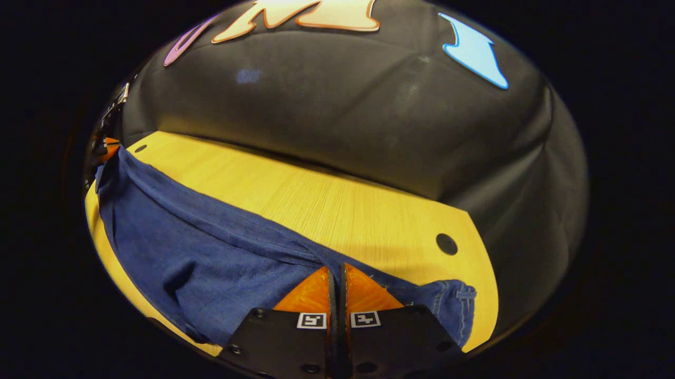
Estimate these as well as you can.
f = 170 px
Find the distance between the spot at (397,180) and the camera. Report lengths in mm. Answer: roughly 360 millimetres
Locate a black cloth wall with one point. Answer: (342,116)
